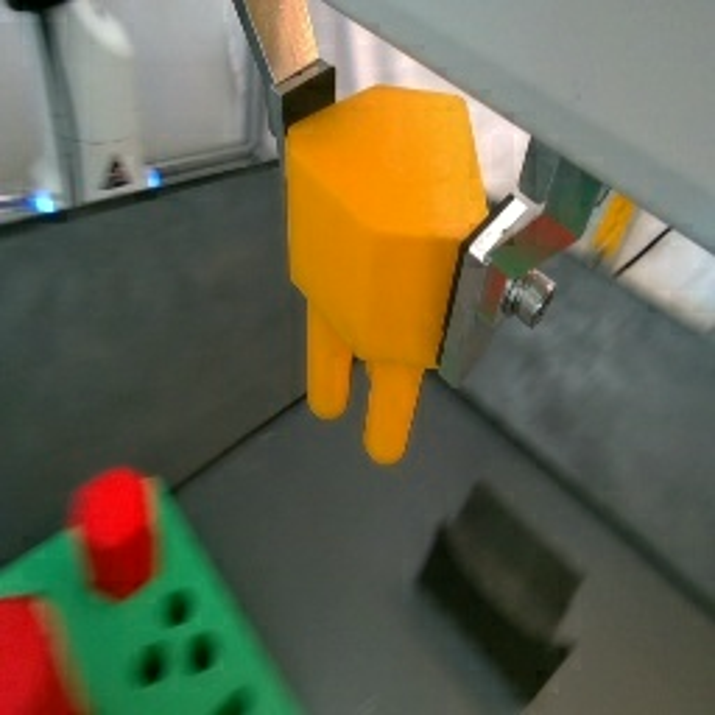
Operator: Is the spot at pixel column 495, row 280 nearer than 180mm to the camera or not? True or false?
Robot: True.
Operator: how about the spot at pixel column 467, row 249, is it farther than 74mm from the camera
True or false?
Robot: True.
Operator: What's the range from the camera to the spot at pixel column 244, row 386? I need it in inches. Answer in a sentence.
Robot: The spot at pixel column 244, row 386 is at a depth of 19in.
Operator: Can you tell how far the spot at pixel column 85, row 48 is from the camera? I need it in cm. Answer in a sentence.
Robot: The estimated depth of the spot at pixel column 85, row 48 from the camera is 47cm.
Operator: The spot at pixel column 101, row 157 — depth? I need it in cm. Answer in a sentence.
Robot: Looking through the camera, the spot at pixel column 101, row 157 is about 53cm away.
